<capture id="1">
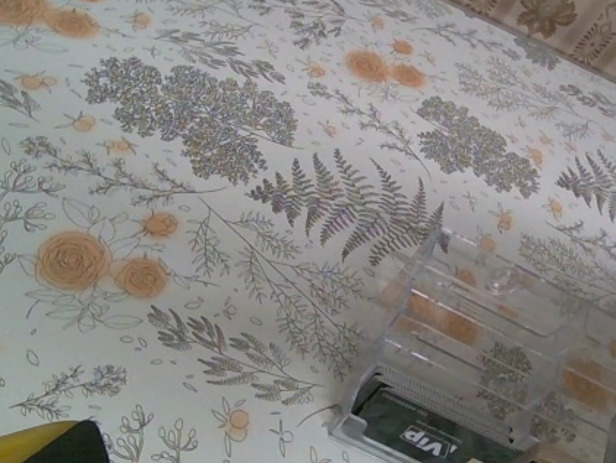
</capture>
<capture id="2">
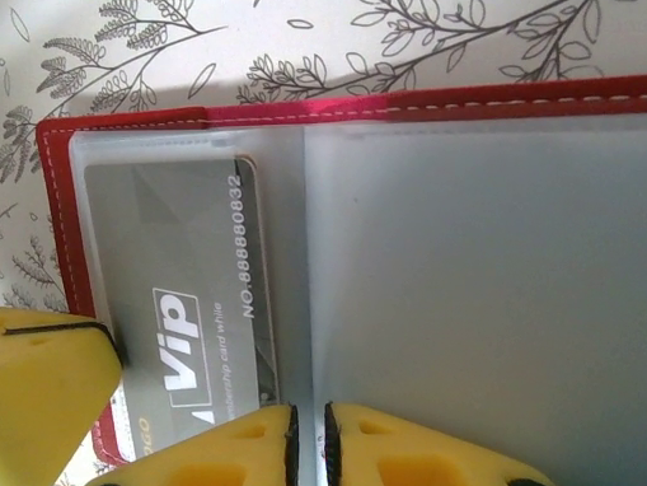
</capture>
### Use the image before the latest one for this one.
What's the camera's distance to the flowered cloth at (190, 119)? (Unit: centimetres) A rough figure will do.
43 cm.

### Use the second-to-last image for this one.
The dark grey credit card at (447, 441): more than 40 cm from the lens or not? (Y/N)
N.

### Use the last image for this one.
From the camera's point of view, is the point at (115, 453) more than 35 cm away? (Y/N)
N.

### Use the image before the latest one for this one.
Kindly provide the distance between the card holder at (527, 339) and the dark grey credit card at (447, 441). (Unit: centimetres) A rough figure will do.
13 cm.

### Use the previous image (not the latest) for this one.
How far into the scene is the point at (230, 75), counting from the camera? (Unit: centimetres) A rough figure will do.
47 cm.

